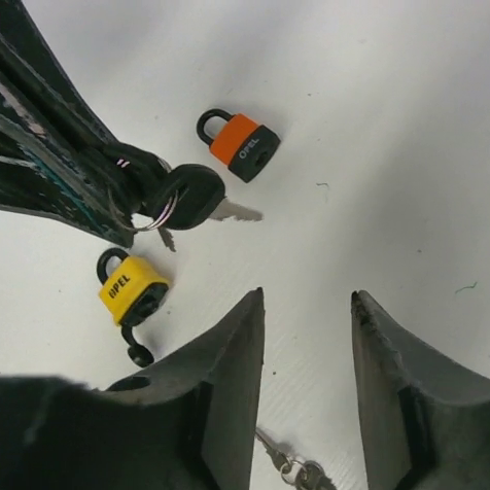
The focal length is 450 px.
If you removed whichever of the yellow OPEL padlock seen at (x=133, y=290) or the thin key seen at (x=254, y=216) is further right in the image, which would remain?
The yellow OPEL padlock.
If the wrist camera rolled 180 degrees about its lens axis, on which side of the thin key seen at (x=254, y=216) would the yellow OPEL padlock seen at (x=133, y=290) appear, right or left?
Right.
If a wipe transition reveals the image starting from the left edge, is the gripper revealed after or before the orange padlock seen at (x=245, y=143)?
After.
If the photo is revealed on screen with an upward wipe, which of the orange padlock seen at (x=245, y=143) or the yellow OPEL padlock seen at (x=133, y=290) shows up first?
The yellow OPEL padlock.
